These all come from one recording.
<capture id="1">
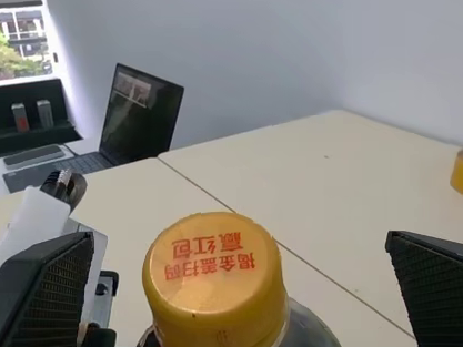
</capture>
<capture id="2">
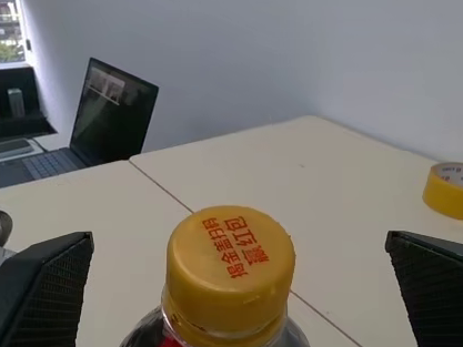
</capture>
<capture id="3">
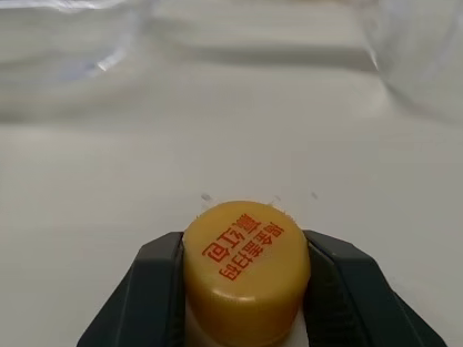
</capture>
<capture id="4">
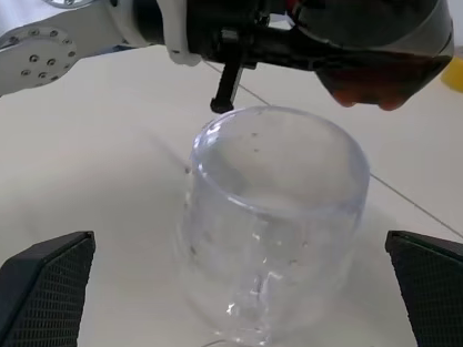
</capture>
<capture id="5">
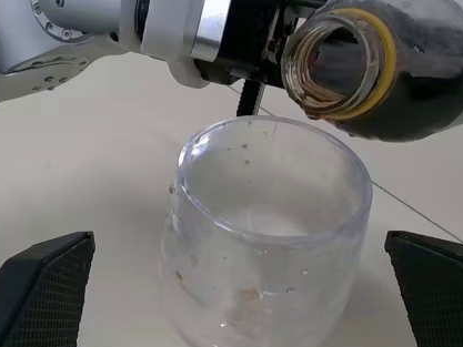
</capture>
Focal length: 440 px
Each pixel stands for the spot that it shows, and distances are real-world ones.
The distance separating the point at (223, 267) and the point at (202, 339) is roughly 39 mm.
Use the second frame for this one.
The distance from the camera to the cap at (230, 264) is 81 mm.
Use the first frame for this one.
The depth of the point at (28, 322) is 64 mm.
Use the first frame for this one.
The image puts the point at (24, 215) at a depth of 122 mm.
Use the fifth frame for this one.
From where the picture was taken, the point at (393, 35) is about 128 mm away.
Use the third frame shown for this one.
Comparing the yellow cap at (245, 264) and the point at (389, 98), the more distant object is the point at (389, 98).
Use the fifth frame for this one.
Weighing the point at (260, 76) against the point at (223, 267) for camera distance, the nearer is the point at (223, 267).
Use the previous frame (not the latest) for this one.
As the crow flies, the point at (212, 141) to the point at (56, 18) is 140 mm.
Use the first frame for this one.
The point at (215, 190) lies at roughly 583 mm from the camera.
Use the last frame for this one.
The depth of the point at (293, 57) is 144 mm.
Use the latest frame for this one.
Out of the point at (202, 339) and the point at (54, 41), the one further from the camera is the point at (54, 41).
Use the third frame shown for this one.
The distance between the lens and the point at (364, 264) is 79 mm.
